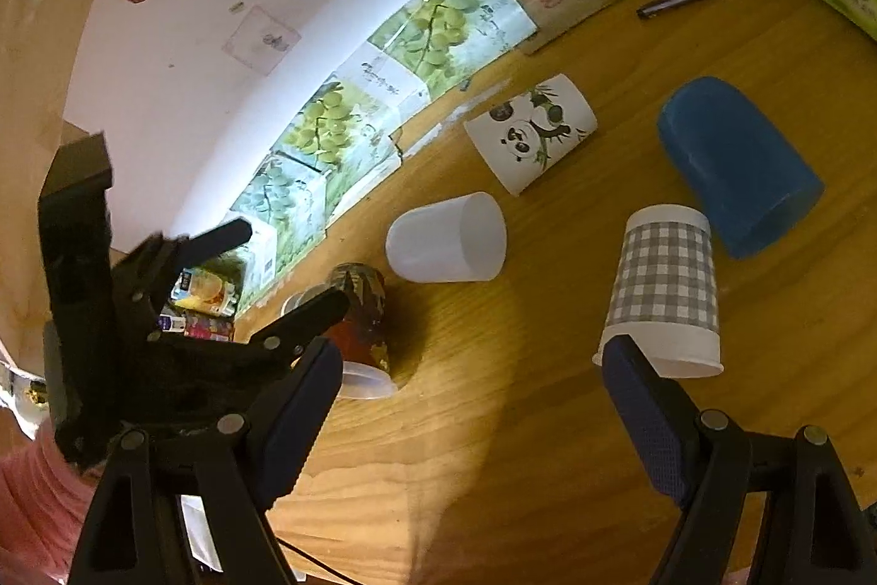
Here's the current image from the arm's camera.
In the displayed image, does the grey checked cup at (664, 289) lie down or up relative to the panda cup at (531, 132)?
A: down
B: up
A: down
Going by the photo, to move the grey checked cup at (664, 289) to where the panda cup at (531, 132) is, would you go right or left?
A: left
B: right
A: left
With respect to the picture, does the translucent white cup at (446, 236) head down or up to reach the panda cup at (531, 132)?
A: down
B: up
B: up
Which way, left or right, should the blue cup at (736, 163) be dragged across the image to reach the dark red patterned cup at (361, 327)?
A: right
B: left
B: left
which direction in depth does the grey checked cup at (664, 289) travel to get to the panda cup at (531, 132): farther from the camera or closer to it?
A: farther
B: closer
A: farther
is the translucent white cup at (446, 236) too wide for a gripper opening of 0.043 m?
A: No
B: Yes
B: Yes
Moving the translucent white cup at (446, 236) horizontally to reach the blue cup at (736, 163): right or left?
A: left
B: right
B: right
